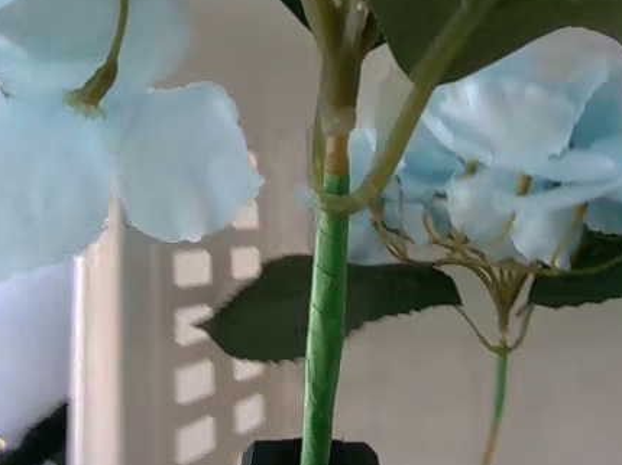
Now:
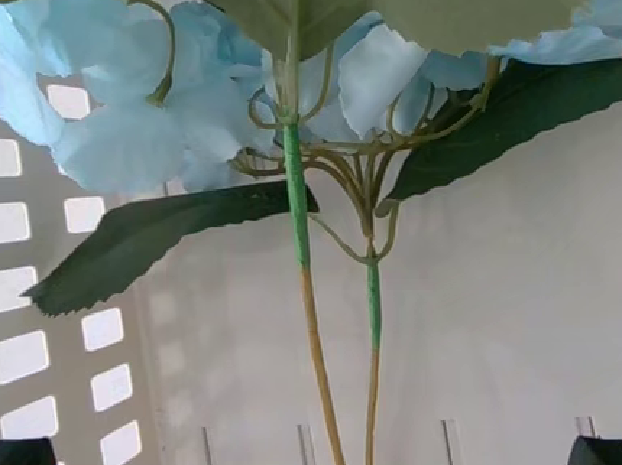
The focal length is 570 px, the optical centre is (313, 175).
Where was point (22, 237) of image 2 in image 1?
[204, 281]
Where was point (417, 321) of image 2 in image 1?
[533, 403]
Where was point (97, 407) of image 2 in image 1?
[238, 430]
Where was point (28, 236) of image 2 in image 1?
[208, 280]
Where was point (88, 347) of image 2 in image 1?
[238, 377]
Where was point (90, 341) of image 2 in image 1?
[239, 372]
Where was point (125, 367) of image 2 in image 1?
[260, 397]
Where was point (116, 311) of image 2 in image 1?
hidden
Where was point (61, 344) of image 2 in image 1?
[220, 373]
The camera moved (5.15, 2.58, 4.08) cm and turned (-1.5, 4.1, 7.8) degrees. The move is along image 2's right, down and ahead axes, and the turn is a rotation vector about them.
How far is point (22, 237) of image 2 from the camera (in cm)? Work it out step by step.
Match in image 1: (204, 281)
Lens distortion: small
With the camera's turn undone = (204, 281) rotated by (1.5, -4.1, -7.8) degrees = (176, 284)
Disparity in x = 176 - 22 = 154 px
Pixels from centre = 176 - 313 = -137 px
Depth = (focal length * move right - pixels from centre * move ahead) / disparity = (570 * 5.15 - (-137) * 4.08) / 154 = (2935.5 - (-558.96)) / 154 = 3494.46 / 154 = 22.7 cm
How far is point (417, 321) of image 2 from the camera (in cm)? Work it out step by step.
Match in image 1: (533, 403)
Lens distortion: small
With the camera's turn undone = (533, 403) rotated by (1.5, -4.1, -7.8) degrees = (512, 352)
Disparity in x = 512 - 417 = 95 px
Pixels from centre = 512 - 313 = 199 px
Depth = (focal length * move right - pixels from centre * move ahead) / disparity = (570 * 5.15 - 199 * 4.08) / 95 = (2935.5 - 811.92) / 95 = 2123.58 / 95 = 22.4 cm
